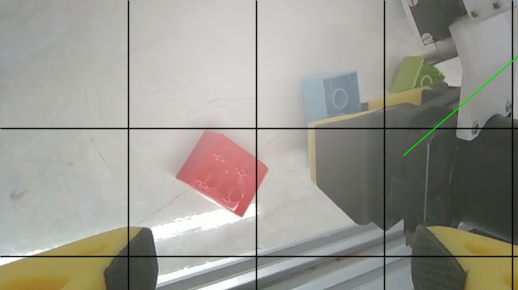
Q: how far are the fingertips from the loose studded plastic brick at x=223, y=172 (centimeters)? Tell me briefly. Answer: 14.4 centimeters from the fingertips.
